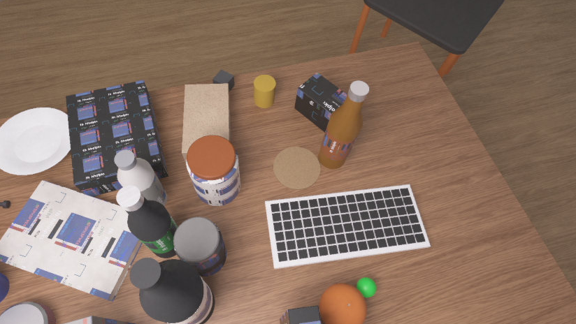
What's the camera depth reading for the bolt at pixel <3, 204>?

roughly 65.2cm

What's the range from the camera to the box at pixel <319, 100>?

roughly 74.6cm

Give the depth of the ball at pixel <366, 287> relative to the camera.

roughly 62.0cm

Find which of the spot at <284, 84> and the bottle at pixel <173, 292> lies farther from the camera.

the spot at <284, 84>

